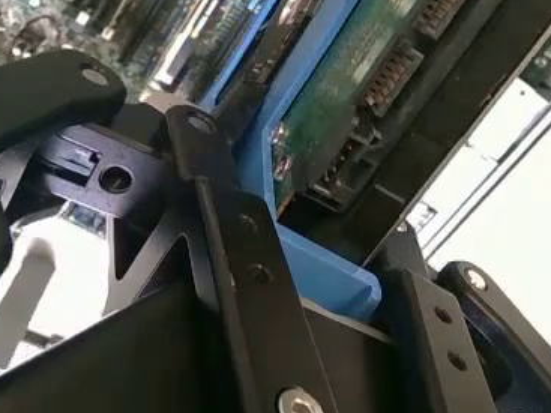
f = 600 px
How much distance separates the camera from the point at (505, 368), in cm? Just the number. 11.2
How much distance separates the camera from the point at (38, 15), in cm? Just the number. 43.0
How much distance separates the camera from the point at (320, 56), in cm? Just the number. 13.5
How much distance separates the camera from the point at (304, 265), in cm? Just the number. 11.1
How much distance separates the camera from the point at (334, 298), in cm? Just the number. 11.4
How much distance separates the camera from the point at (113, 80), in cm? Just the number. 10.9
